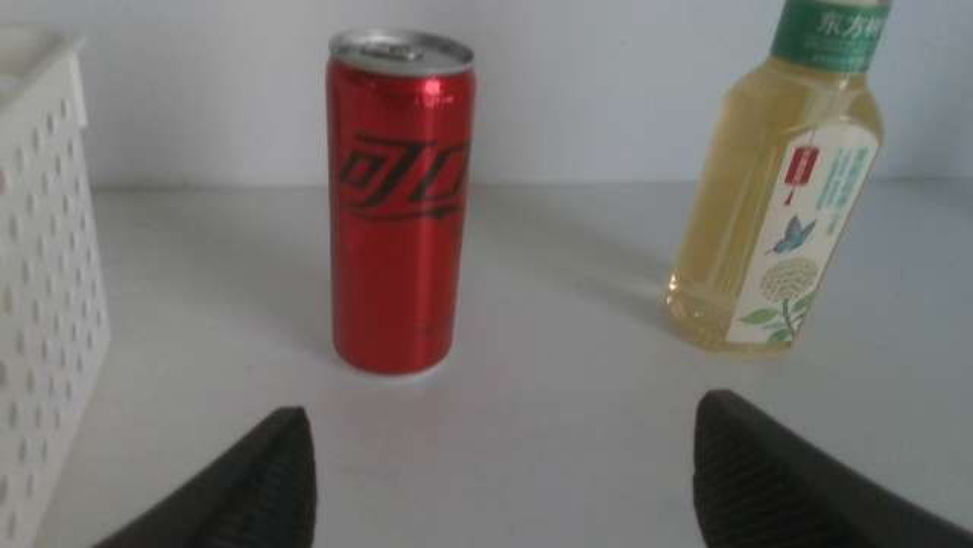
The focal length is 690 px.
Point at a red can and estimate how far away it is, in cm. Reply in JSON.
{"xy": [400, 70], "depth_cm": 24.4}
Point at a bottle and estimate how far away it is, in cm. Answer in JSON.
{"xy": [795, 143], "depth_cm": 30.0}
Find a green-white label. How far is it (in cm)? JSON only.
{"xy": [829, 32], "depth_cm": 28.1}
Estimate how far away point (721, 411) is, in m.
0.107
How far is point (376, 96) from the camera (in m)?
0.248
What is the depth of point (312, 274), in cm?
38.7
